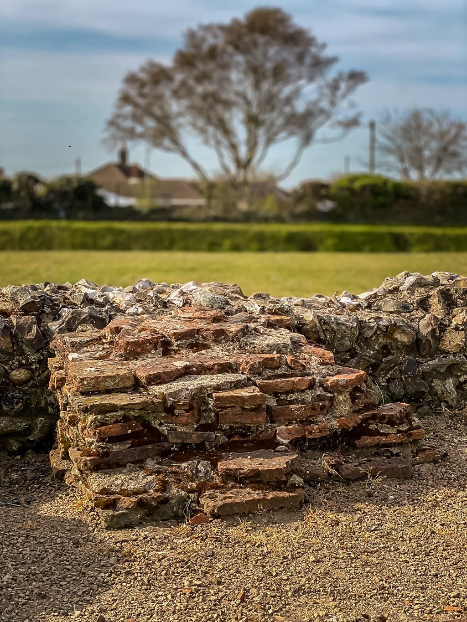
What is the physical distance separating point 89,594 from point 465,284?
3801mm

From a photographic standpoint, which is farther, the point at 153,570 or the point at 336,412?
the point at 336,412

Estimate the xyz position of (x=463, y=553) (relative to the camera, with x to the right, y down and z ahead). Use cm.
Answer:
(101, 107, 278)

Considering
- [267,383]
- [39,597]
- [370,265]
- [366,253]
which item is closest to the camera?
[39,597]

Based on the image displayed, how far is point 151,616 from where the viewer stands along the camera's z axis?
2.35 meters

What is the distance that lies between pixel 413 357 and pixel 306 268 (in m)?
10.9

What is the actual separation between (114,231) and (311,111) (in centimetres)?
1977

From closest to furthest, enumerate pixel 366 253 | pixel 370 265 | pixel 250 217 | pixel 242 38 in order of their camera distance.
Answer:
pixel 370 265, pixel 366 253, pixel 250 217, pixel 242 38

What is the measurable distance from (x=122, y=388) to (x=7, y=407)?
4.03ft

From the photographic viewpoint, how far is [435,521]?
3023 mm

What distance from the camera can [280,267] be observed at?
610 inches

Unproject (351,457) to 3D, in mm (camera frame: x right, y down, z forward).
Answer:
(645, 803, 3455)

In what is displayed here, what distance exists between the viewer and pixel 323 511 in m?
3.04

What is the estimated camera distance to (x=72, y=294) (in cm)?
446

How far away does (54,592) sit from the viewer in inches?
98.0

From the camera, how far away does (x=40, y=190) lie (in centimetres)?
2841

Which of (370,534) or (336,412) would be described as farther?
(336,412)

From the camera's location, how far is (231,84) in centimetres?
3691

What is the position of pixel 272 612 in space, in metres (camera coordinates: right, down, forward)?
(0.15, 1.14, 2.38)

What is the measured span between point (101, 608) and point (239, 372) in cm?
139

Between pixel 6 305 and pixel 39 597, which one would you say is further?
pixel 6 305

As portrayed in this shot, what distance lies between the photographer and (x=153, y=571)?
2.58 metres

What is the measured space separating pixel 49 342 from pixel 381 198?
2813 cm
